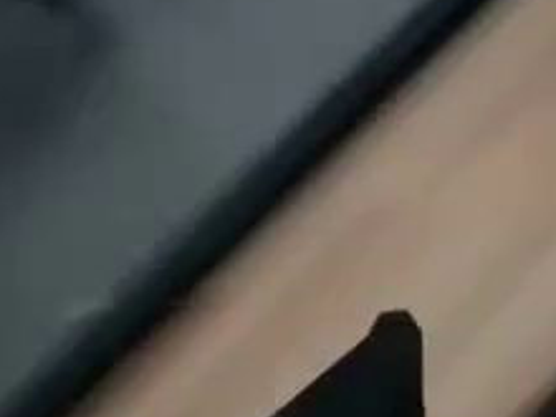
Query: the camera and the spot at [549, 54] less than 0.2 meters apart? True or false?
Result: false
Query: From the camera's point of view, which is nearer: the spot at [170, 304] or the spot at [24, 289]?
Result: the spot at [170, 304]
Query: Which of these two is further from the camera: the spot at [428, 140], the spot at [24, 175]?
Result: the spot at [24, 175]
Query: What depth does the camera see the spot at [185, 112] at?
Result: about 2.190 meters
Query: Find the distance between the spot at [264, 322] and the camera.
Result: about 0.344 meters
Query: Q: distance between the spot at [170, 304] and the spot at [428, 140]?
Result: about 0.136 meters
